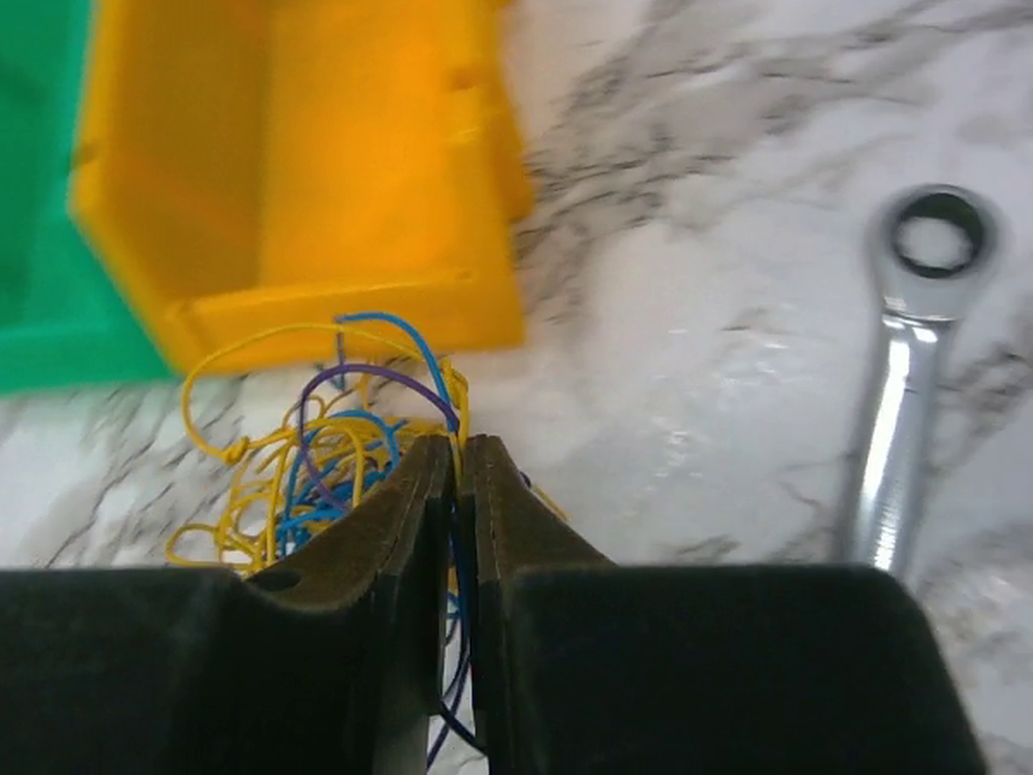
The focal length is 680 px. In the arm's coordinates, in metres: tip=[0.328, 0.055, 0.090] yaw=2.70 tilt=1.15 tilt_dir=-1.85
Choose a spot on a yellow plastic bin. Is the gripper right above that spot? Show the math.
Yellow plastic bin: pixel (300, 147)
Going straight down, the gripper lands at: (543, 480)
Offset right in the picture ≈ -0.092 m
Offset up in the picture ≈ 0.132 m
Picture right, in the arm's axes = (cos(yaw), sin(yaw)) = (cos(2.70), sin(2.70)) = (-0.904, 0.427)
Picture up, in the arm's axes = (-sin(yaw), cos(yaw)) = (-0.427, -0.904)
Move = offset right · picture right + offset up · picture up = -0.092 · (-0.904, 0.427) + 0.132 · (-0.427, -0.904) = (0.027, -0.159) m
New position = tip + move = (0.328, 0.055) + (0.027, -0.159) = (0.355, -0.104) m
Length of the move = √(0.027² + (-0.159)²) = 0.161 m
Lined up (within 0.02 m)? 0.161 ≥ 0.02, so no
